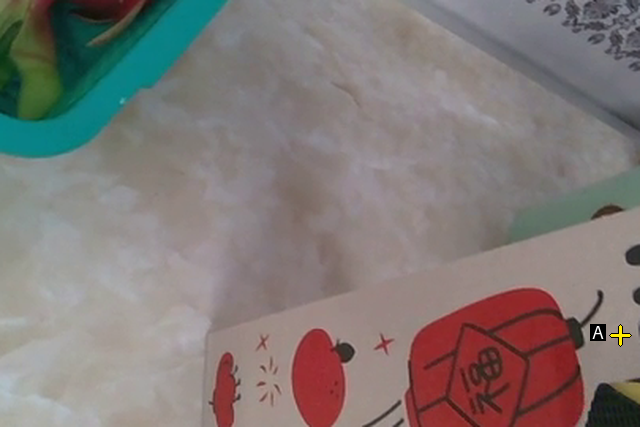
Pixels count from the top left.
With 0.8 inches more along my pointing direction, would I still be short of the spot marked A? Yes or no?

Yes

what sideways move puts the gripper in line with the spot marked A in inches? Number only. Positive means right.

+3.0

